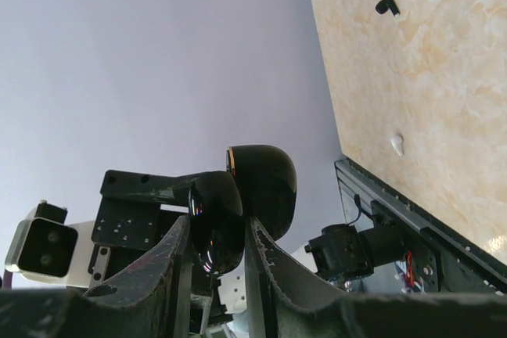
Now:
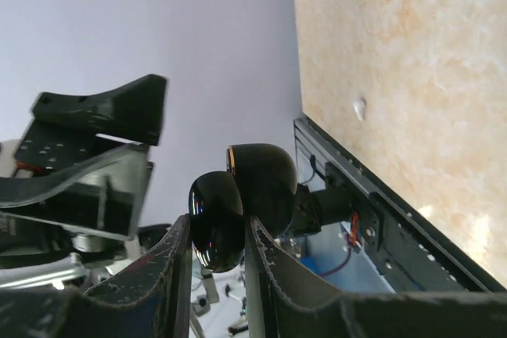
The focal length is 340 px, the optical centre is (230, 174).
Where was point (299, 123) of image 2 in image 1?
[340, 164]
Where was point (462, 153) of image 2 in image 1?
out of view
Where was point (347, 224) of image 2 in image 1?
[402, 263]
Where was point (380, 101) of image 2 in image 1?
[417, 134]
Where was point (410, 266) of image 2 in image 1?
hidden
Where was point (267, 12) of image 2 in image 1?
[296, 64]
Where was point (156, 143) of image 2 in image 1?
hidden
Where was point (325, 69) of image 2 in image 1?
[358, 109]
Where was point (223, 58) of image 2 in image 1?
[259, 110]
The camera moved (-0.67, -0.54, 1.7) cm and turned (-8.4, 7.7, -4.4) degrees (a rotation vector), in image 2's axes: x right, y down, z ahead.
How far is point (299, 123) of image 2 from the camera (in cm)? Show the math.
Match in image 1: (340, 164)
Lens distortion: small
Without the rotation = (340, 164) rotated by (8.4, -7.7, 4.4) degrees = (295, 121)
Parallax in x = 295 - 299 = -4 px, too small to triangulate
Depth by eye: about 80.9 cm
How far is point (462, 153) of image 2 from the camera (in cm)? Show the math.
Match in image 1: out of view, so can't triangulate
Depth by eye: about 31.3 cm
